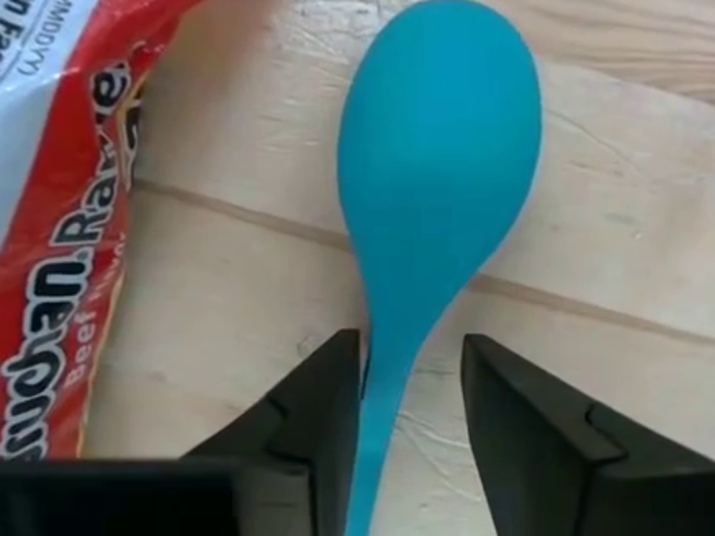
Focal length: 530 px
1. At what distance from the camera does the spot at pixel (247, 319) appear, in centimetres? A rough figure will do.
The range from the camera to the spot at pixel (247, 319) is 11cm.
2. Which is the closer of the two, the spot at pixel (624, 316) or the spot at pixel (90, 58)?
The spot at pixel (624, 316) and the spot at pixel (90, 58) differ in depth, and the closer of them is the spot at pixel (90, 58).
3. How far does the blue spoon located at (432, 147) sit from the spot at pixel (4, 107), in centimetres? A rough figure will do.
The segment joining the spot at pixel (4, 107) and the blue spoon located at (432, 147) has a length of 7cm.
